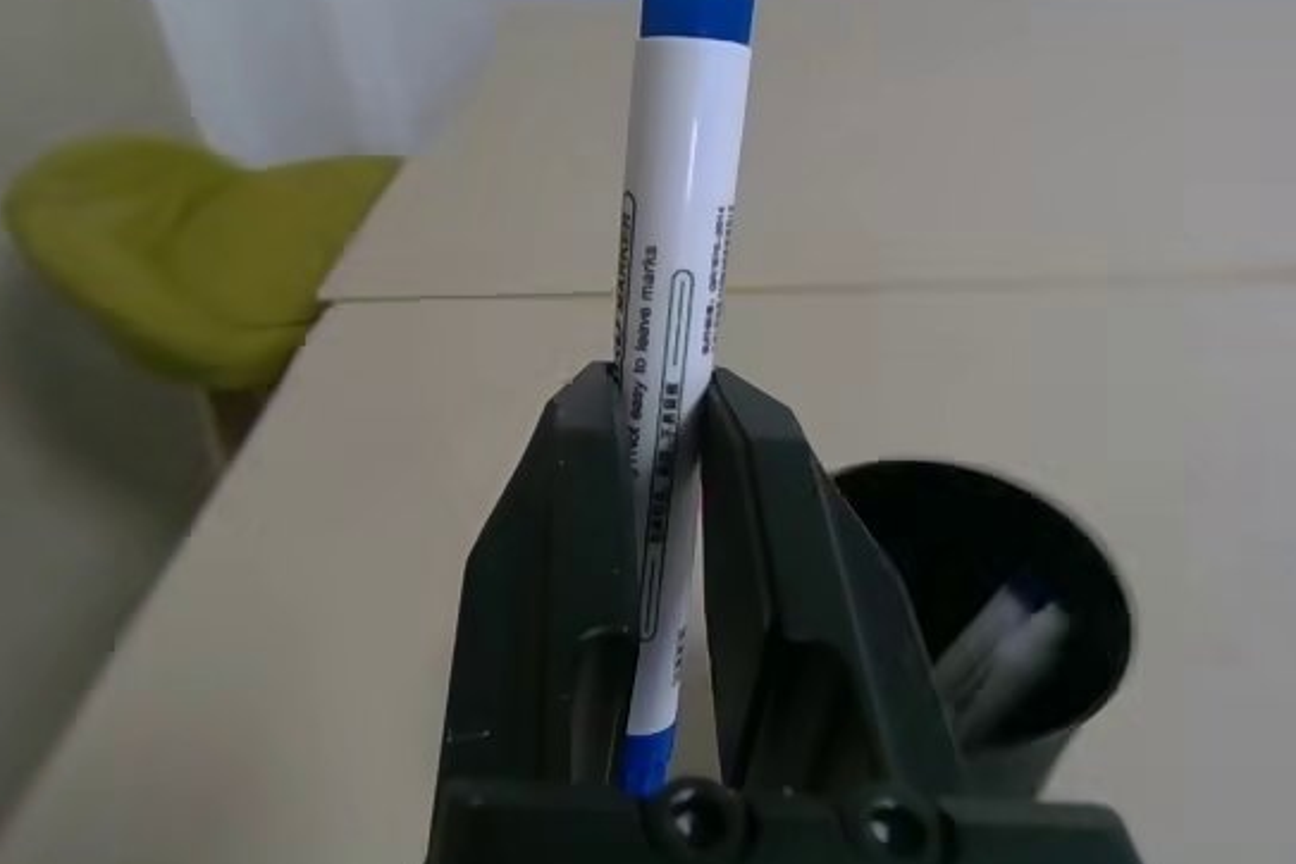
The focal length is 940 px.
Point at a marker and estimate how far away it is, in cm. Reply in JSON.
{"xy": [686, 227], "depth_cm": 11.4}
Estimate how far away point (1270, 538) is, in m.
0.343
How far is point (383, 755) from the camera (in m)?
0.338
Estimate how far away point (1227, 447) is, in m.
0.378
